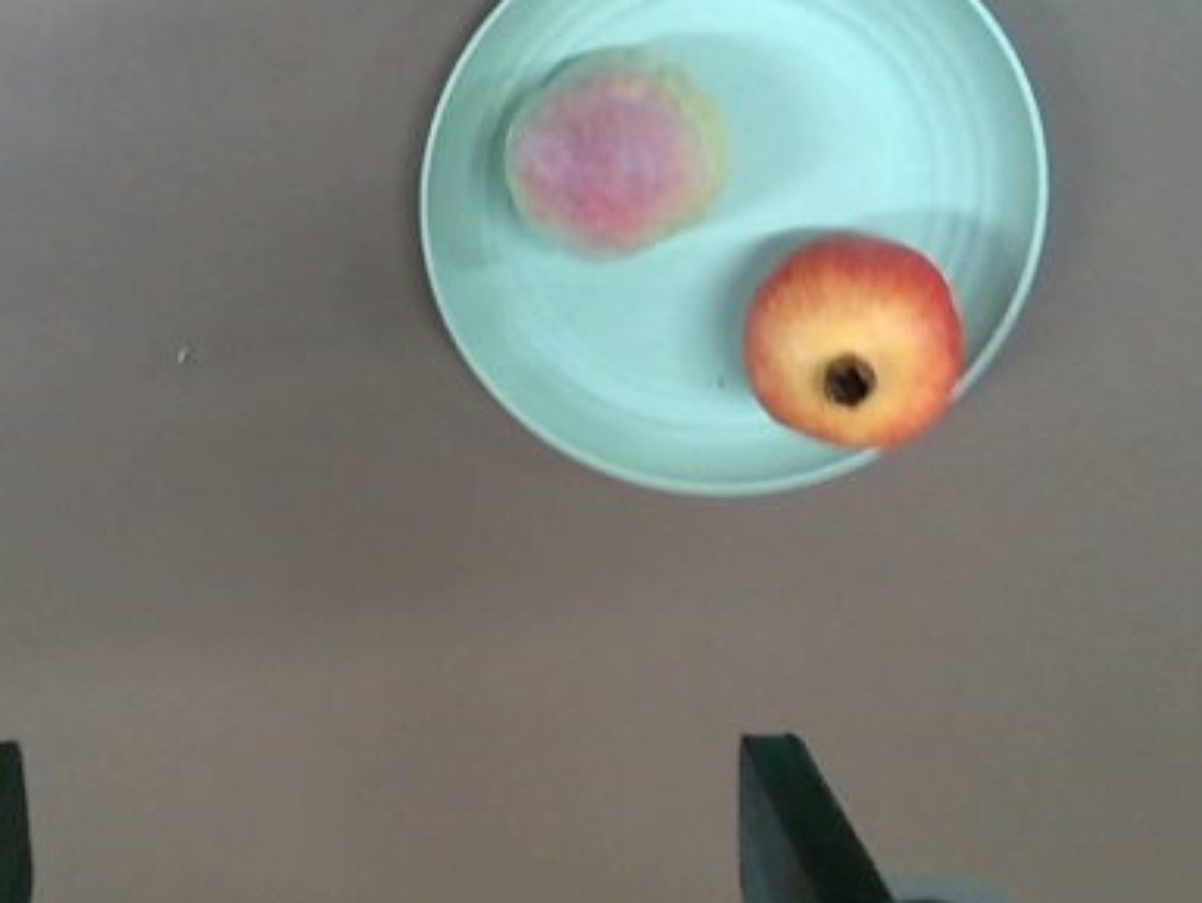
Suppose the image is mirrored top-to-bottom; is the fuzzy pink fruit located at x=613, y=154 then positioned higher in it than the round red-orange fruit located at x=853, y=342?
no
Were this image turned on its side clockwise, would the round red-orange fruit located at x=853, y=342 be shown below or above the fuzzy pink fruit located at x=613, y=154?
below
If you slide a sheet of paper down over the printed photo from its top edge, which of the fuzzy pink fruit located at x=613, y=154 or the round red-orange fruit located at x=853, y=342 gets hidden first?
the fuzzy pink fruit
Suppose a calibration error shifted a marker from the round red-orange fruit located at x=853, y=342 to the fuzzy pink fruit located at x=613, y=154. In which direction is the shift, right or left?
left
